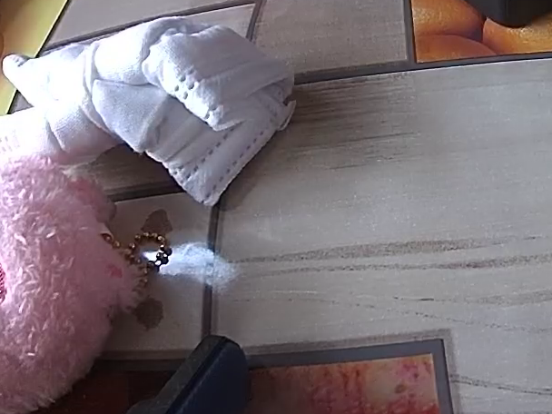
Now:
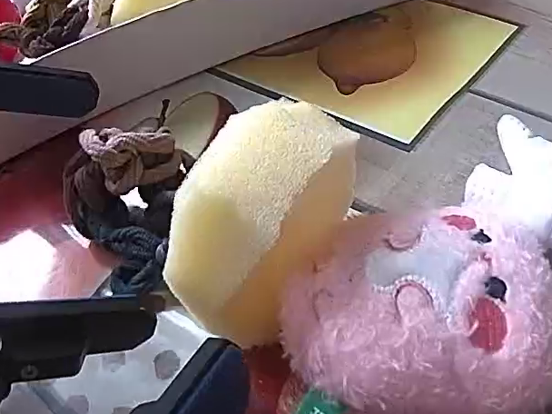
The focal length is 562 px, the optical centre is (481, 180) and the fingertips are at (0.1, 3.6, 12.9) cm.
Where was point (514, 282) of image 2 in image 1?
out of view
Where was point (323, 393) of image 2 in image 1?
out of view
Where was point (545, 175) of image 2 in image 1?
[48, 92]
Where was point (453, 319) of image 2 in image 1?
out of view
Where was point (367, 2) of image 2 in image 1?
out of view
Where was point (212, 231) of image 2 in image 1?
out of view
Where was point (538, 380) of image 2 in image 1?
[51, 306]
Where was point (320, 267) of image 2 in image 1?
out of view
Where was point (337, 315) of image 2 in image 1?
out of view
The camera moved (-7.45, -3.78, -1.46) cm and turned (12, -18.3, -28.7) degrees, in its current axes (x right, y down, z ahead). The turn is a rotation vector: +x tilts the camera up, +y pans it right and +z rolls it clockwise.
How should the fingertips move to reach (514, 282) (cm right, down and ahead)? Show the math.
Same point in image 1: out of view, so can't triangulate
Estimated depth ≈ 12.8 cm
Right of the camera = (x - centre x) · depth / focal length = (514 - 481) · 12.8 / 562 = 0.8 cm
Down from the camera = (y - centre y) · depth / focal length = (282 - 180) · 12.8 / 562 = 2.3 cm
Offset = (right, down, depth) - fingertips = (0.8, 2.3, 12.8) - (0.1, 3.6, 12.9) = (0.7, -1.3, -0.1) cm
Between the fingers? maybe
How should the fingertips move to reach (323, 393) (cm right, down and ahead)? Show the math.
Same point in image 1: out of view, so can't triangulate
Estimated depth ≈ 11.6 cm
Right of the camera ≈ -3.6 cm
Down from the camera ≈ 4.8 cm
Offset = (right, down, depth) - fingertips = (-3.6, 4.8, 11.6) - (0.1, 3.6, 12.9) = (-3.7, 1.2, -1.3) cm
Between the fingers? maybe
